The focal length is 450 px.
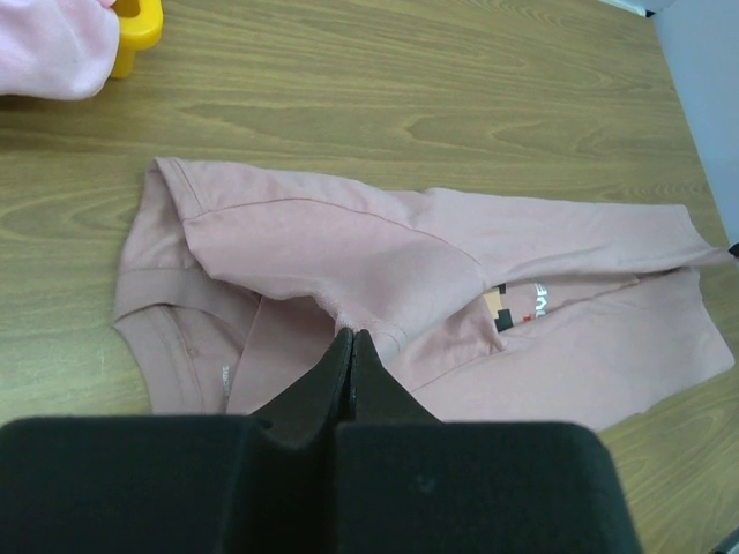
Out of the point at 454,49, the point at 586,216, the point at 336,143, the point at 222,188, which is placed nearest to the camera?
the point at 222,188

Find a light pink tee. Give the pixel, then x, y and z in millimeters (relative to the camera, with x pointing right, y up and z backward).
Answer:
[46, 46], at (-148, 107, -204)

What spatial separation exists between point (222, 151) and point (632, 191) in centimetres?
50.1

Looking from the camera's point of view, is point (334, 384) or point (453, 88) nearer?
point (334, 384)

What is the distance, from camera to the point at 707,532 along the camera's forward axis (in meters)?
0.478

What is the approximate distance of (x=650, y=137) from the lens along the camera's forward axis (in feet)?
2.049

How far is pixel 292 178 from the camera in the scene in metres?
0.317

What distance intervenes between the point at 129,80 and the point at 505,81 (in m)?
0.374

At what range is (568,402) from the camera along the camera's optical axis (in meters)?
0.416

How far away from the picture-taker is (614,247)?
1.628ft

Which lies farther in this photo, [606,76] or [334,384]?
[606,76]

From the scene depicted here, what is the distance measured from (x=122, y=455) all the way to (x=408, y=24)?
1.601 feet

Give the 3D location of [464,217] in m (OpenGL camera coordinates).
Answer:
(0.082, 0.058, -0.403)

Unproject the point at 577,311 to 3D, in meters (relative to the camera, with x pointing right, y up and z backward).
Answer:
(0.207, -0.029, -0.453)

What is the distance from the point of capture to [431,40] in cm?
44.9

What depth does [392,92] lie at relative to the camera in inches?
16.00

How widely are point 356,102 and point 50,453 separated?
0.389 m

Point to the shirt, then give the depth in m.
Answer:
(346, 248), 0.309 m

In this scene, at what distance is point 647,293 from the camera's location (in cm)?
52.3
